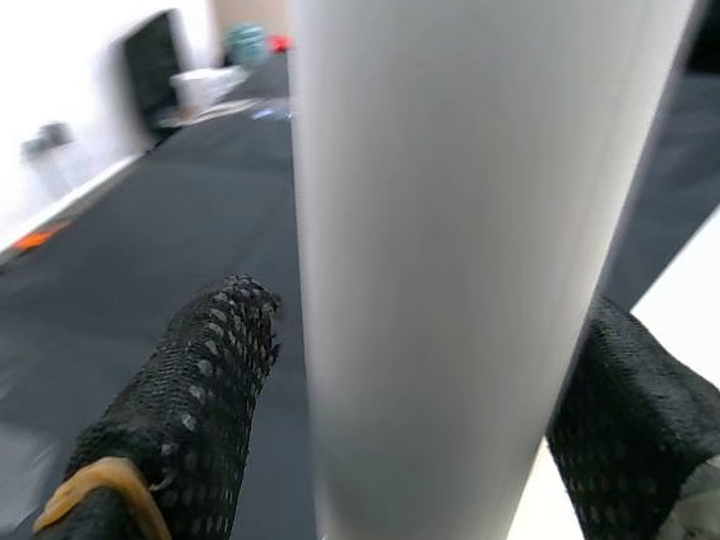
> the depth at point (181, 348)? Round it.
3 inches
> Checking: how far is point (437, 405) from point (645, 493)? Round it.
1 inch
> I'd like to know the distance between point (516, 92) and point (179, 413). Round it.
2 inches
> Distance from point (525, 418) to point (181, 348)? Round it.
2 inches
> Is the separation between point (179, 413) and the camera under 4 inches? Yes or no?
yes
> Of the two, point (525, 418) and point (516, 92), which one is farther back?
point (525, 418)
